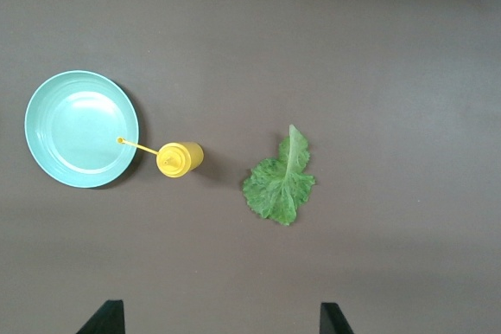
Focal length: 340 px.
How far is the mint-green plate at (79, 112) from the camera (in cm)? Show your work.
Real span: about 19.8 cm
Edge pixels: (82, 71), (82, 187)
Apparent span = 187 - 71 = 116 px
Distance from the camera = focal length * real span / apparent span = 340 * 19.8 / 116 = 58.0 cm
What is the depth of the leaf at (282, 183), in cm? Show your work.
Real span: about 13.9 cm
Edge pixels: (257, 213), (309, 154)
Apparent span = sqrt((309 - 257)^2 + (213 - 154)^2) = 79 px
Distance from the camera = focal length * real span / apparent span = 340 * 13.9 / 79 = 59.8 cm
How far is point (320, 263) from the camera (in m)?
0.620
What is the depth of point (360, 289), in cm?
62.5
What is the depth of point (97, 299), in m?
0.641
